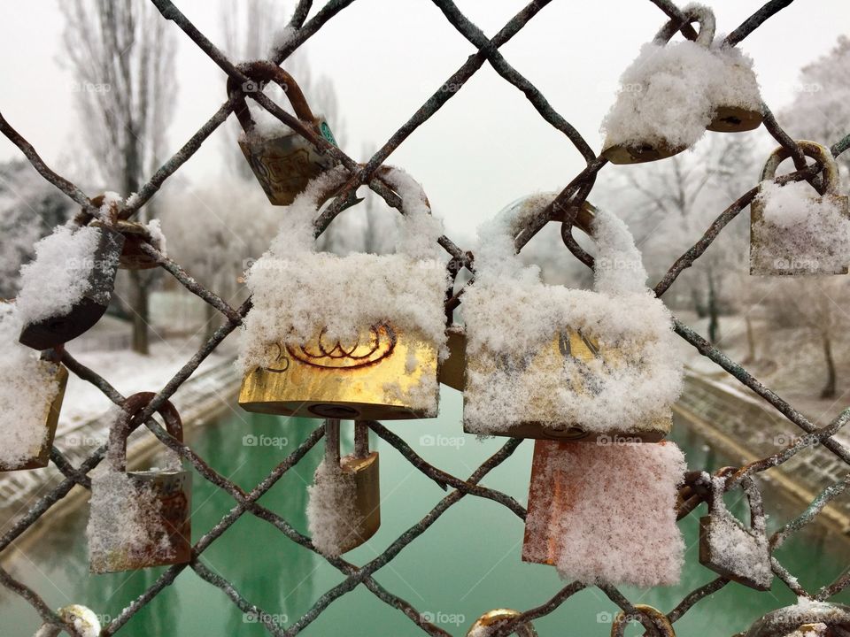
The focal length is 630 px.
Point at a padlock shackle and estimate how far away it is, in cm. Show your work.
Pixel: (266, 76)
Edges: (227, 83), (306, 100)
Size in the image = √((306 - 227)² + (100 - 83)²) = 81 px
Actual size ≈ 2.6 cm
Distance = focal length × actual size / size in the image = 630 × 2.6 / 81 = 20.2 cm
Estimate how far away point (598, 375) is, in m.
0.18
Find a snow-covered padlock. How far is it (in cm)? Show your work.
Pixel: (347, 318)
Edges: (301, 415), (411, 178)
Size in the image = √((411 - 301)² + (415 - 178)²) = 261 px
Actual size ≈ 7.7 cm
Distance = focal length × actual size / size in the image = 630 × 7.7 / 261 = 18.6 cm
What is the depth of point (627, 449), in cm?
20.3
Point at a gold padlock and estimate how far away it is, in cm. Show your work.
Pixel: (349, 368)
Edges: (239, 400), (436, 343)
Size in the image = √((436 - 239)² + (400 - 343)²) = 205 px
Actual size ≈ 5.8 cm
Distance = focal length × actual size / size in the image = 630 × 5.8 / 205 = 17.8 cm
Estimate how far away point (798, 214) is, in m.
0.20
